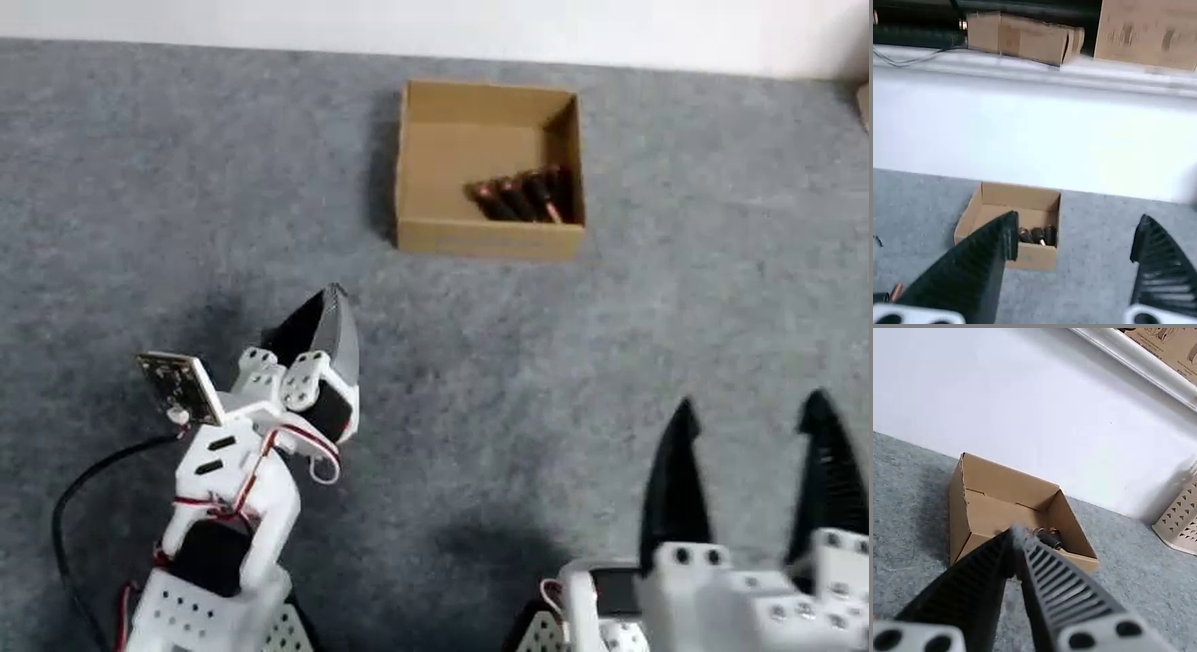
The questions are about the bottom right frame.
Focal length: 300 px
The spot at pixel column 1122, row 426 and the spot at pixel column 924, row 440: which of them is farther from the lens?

spot at pixel column 1122, row 426

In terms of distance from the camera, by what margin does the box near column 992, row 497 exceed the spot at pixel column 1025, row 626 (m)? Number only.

0.150

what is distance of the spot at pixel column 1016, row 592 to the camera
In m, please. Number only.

0.305

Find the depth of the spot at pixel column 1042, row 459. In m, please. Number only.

0.518

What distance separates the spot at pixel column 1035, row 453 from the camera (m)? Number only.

0.507

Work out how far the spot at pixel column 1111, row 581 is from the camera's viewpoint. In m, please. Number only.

0.407

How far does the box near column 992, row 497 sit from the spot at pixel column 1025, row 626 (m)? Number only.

0.195

